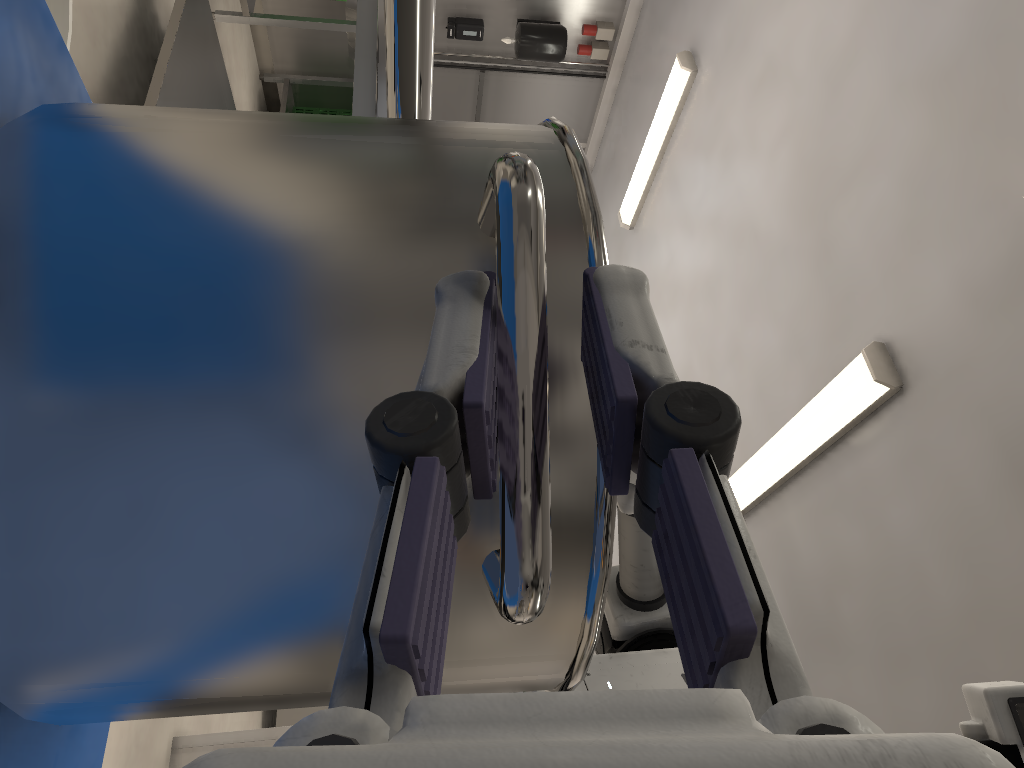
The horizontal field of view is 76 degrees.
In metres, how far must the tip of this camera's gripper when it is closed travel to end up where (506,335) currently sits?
0.01

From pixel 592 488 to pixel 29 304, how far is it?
14.3cm

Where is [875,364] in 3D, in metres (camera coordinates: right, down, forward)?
(1.165, -0.062, 2.098)

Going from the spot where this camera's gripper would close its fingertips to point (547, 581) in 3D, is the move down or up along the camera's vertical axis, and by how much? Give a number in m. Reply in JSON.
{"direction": "down", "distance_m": 0.044}

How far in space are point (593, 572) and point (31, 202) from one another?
0.17 metres

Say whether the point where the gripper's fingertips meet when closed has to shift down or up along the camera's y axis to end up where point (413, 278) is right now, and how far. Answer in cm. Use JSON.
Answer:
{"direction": "up", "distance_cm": 2.1}

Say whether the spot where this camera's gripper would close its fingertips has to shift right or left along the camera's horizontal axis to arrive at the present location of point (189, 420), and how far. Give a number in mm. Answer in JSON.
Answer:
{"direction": "left", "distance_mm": 83}

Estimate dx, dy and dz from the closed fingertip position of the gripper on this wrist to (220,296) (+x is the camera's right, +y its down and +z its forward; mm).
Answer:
(-78, -15, 24)

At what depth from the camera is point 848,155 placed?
2.31m

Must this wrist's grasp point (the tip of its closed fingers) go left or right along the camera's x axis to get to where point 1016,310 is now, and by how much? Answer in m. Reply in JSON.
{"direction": "right", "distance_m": 1.295}

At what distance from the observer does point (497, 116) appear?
16.216ft

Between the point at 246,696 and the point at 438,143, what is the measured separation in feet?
0.57

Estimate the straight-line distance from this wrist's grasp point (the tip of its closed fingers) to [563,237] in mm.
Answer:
55

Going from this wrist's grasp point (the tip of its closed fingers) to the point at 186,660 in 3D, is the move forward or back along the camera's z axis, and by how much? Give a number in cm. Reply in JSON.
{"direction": "forward", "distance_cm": 3.9}

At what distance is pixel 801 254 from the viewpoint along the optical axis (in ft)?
8.51

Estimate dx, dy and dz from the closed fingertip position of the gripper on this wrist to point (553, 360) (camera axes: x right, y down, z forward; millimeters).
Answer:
(4, 0, 32)

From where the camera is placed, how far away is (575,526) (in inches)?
6.78

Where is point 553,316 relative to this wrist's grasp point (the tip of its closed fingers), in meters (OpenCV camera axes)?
(0.004, -0.011, 0.034)

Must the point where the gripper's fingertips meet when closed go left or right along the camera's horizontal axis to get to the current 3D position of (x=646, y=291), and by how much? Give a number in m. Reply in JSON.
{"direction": "right", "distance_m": 0.020}

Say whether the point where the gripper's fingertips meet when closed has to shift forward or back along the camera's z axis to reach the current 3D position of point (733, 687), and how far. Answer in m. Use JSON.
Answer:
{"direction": "back", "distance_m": 0.059}
